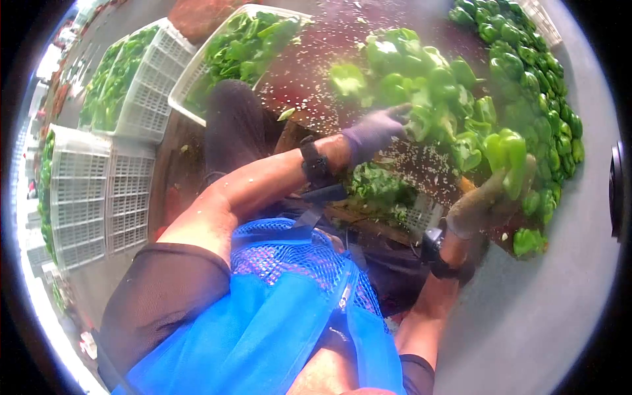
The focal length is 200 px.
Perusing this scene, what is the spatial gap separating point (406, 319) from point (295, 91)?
55.4 centimetres

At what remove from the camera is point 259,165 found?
27.6 cm

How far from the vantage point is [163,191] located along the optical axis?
68.8 centimetres

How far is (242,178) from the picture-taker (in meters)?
0.270

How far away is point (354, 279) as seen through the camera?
24.3 cm

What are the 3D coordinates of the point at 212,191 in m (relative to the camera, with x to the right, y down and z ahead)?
(-0.148, 0.001, 0.257)

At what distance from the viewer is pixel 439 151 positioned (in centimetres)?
43.3

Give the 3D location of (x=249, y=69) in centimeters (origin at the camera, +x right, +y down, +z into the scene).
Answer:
(-22.8, -40.3, 55.9)

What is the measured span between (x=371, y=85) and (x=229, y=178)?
382 mm

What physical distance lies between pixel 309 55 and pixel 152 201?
827mm

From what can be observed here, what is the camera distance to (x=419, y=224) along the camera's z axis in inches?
24.35

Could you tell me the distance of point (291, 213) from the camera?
410mm

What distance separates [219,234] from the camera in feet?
0.719

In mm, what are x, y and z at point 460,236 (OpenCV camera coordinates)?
(200, 65, 229)

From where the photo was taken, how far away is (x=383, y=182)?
2.423 ft
